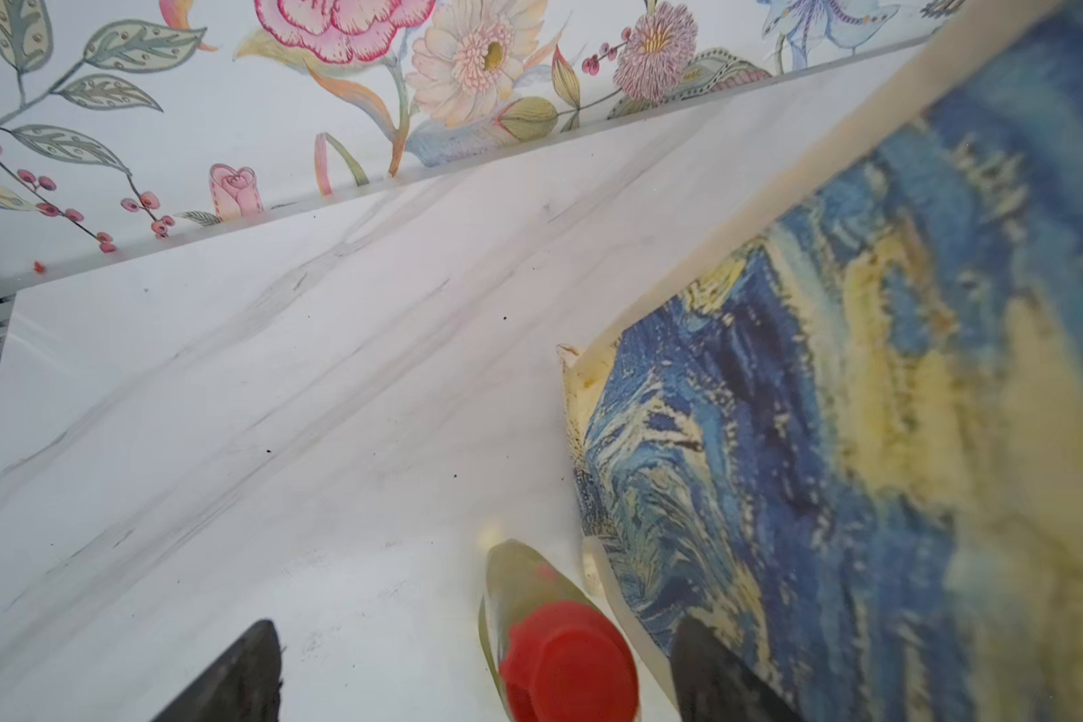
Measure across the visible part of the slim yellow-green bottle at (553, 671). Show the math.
Real size ≈ 2.9 cm
Edge pixels: (498, 691), (626, 645)
Size in the image = sqrt((626 - 498)^2 + (691 - 645)^2) = 136 px
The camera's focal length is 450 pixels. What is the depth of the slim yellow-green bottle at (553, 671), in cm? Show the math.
Distance = focal length * real size / size in the image = 450 * 2.9 / 136 = 9.6 cm
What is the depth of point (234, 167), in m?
0.427
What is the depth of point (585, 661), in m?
0.091
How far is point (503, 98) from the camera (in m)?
0.446
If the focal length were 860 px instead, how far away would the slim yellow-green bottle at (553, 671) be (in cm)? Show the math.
Distance = focal length * real size / size in the image = 860 * 2.9 / 136 = 18.3 cm
